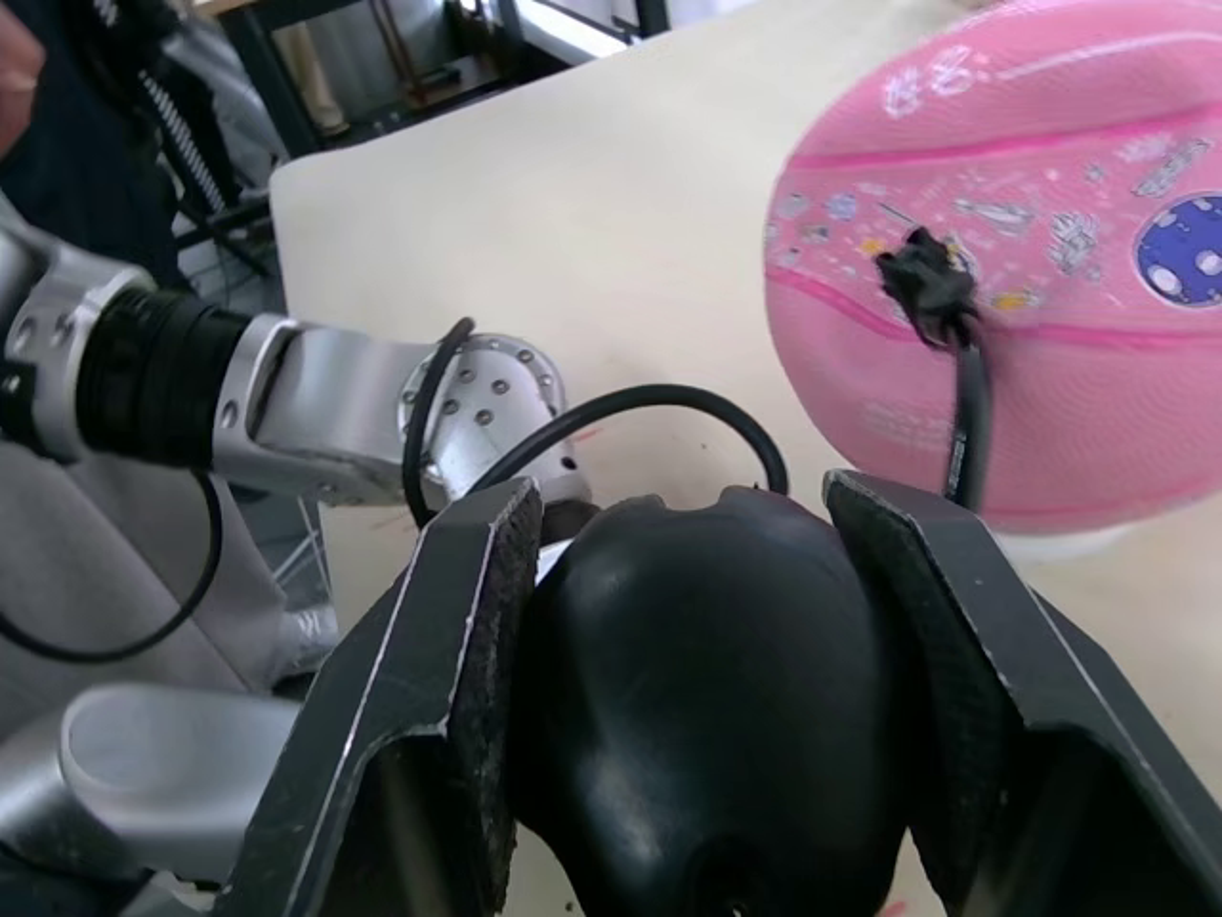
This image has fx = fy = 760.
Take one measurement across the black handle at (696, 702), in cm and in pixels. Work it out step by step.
Actual size ~ 3.7 cm
Opposite edges: (516, 702), (904, 702)
Size in pixels = 904 - 516 = 388 px
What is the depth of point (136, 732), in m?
0.38
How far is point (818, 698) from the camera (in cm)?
6.6
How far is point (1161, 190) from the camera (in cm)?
18.5
